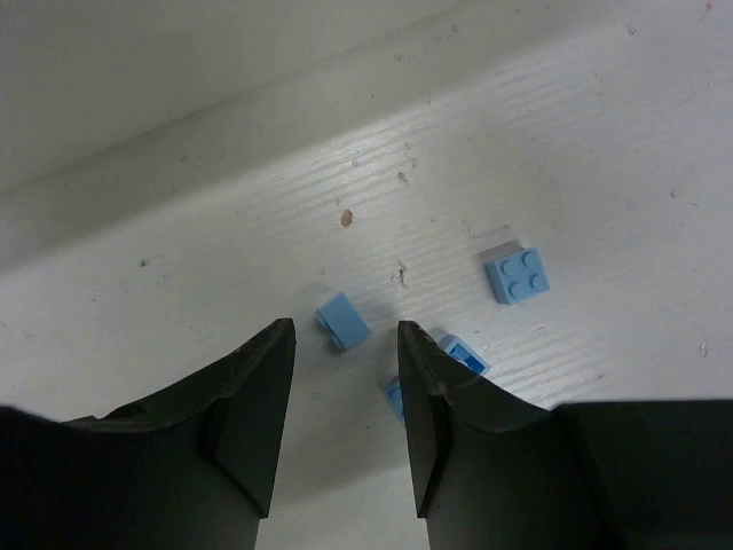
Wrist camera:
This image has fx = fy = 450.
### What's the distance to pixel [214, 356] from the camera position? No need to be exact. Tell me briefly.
Close to 6in.

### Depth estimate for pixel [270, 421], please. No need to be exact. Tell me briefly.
The depth is 4in.

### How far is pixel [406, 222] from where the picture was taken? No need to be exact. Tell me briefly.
I'd say 6in.

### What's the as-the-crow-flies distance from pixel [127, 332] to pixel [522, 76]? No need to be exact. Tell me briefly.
The distance is about 7in.

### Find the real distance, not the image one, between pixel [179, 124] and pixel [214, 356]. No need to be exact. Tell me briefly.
I'd say 3in.

